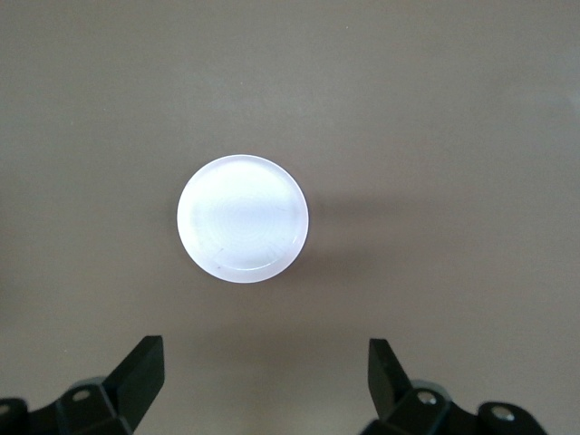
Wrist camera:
So how far away from us is the point at (74, 49) in this picture?
[1] 95 cm
[2] 193 cm
[3] 47 cm
Answer: [3] 47 cm
So how far away from us is the point at (383, 403) in this picture?
[1] 25 cm
[2] 12 cm
Answer: [2] 12 cm
So how far away from us is the point at (116, 401) in this picture?
[1] 8 cm
[2] 24 cm
[3] 11 cm
[4] 17 cm
Answer: [3] 11 cm
